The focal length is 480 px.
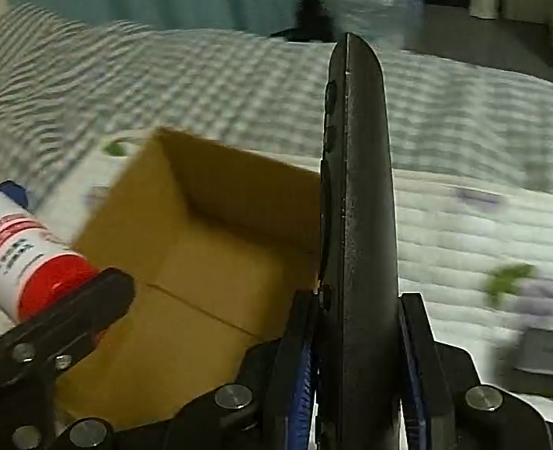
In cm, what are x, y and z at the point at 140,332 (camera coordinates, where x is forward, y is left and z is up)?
(40.5, 12.1, -9.5)

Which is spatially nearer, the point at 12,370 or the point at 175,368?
the point at 12,370

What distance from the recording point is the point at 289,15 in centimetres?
197.1

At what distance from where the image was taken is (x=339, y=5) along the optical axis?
153.0 cm

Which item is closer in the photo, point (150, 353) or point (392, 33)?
point (150, 353)

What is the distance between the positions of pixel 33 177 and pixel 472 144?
0.460m

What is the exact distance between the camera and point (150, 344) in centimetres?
39.7

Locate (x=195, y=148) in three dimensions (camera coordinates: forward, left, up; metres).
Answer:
(0.374, 0.065, 0.059)

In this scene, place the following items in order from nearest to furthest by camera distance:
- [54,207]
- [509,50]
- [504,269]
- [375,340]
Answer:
[375,340] → [504,269] → [54,207] → [509,50]

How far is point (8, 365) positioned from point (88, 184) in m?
0.395

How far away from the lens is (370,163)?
12.6 centimetres

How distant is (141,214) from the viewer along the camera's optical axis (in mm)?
393

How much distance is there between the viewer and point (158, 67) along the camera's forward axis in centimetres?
61.0

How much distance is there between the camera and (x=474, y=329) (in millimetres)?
363

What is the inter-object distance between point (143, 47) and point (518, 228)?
1.903 ft

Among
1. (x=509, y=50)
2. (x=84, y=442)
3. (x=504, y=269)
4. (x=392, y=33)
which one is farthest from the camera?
(x=509, y=50)

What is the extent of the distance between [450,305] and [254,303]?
161 millimetres

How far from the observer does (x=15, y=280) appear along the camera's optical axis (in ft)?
0.477

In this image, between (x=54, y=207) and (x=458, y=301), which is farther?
(x=54, y=207)

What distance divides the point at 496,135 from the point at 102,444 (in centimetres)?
44.8

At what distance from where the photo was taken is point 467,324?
0.365 metres

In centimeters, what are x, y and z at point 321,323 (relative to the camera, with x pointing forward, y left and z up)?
(11.2, -1.0, -2.3)

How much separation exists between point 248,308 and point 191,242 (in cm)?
9.3
